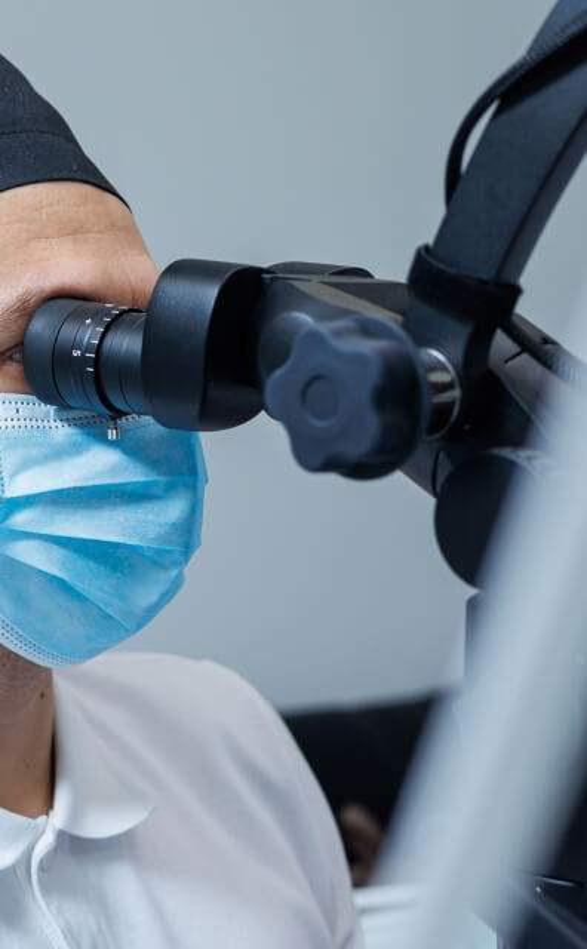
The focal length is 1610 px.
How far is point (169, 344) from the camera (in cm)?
61.0
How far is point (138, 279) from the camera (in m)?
0.85
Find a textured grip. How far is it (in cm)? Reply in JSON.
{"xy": [350, 396], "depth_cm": 47.3}
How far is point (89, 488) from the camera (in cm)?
82.5
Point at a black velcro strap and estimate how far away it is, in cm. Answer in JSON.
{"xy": [460, 291], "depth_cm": 52.1}
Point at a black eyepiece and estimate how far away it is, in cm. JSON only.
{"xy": [86, 356], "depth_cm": 70.4}
